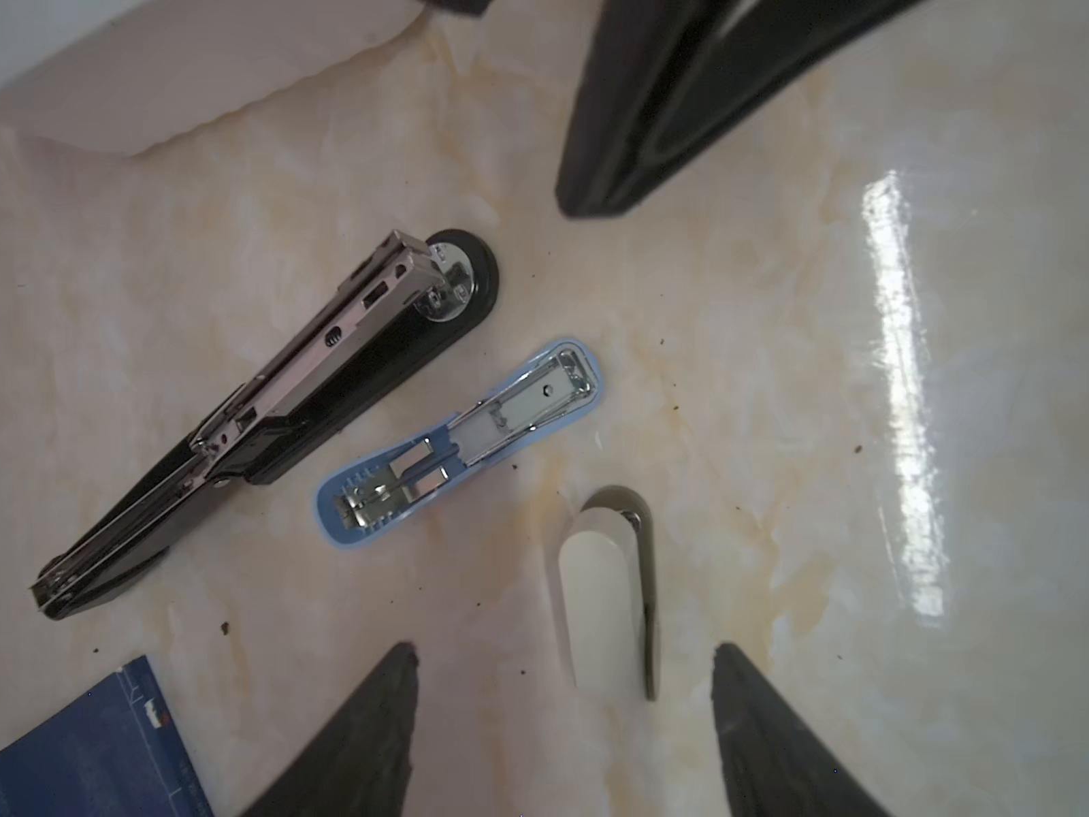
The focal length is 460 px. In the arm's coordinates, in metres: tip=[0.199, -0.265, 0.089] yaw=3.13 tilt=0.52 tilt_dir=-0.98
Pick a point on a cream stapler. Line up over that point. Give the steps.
Cream stapler: at (597, 594)
Where the gripper would land: (603, 583)
Offset right in the image ≈ -0.002 m
Offset up in the image ≈ -0.004 m
Image right, in the arm's axes = (cos(yaw), sin(yaw)) = (cos(3.13), sin(3.13)) = (-1.000, 0.012)
Image up, in the arm's axes = (-sin(yaw), cos(yaw)) = (-0.012, -1.000)
Move = offset right × image right + offset up × image up = -0.002 × (-1.000, 0.012) + (-0.004) × (-0.012, -1.000) = (0.002, 0.004) m
Target = tip + move = (0.199, -0.265) + (0.002, 0.004) = (0.201, -0.261) m
Distance to move = √(0.002² + 0.004²) = 0.004 m
Lined up already (within 0.02 m)? 0.004 < 0.02, so yes
